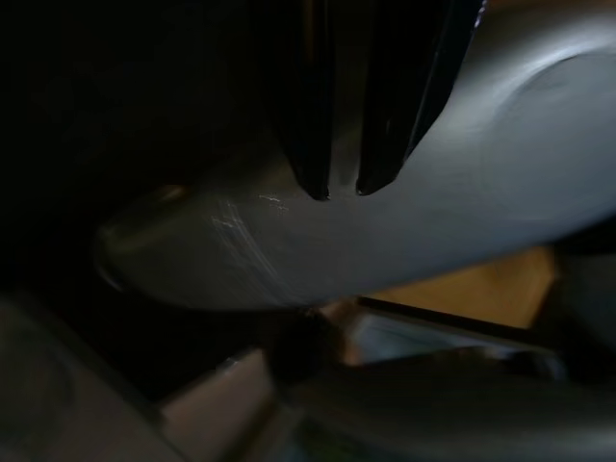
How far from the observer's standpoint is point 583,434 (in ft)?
0.76

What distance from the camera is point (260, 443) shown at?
2.540 feet

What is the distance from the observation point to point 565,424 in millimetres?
238

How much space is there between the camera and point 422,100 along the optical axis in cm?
6.9

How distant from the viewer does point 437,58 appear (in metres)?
0.06
